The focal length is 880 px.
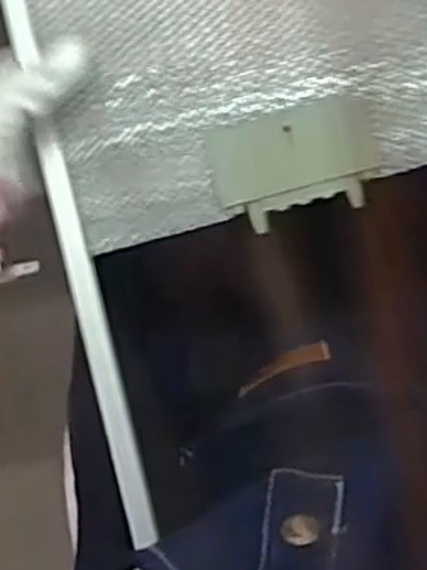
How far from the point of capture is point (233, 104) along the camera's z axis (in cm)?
45.9

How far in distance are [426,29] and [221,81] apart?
11.2cm

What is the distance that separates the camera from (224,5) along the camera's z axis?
465mm

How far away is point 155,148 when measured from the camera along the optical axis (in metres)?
0.460

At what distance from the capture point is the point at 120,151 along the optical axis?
0.461m

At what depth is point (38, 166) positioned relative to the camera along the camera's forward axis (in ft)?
1.536

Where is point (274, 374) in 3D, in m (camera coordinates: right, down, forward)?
(0.037, 0.052, 0.530)

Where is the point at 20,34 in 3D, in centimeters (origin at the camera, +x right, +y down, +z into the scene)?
(-10.4, -13.5, 46.7)

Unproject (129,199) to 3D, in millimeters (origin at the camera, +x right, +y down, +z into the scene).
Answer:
(-43, -45, 458)

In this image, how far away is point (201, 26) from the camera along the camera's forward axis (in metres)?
0.464

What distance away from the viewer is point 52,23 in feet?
1.538

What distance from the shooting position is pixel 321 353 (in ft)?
1.737

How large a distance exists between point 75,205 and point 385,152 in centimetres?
16.3

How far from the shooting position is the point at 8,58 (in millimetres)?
468

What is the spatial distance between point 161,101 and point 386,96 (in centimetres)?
11.9
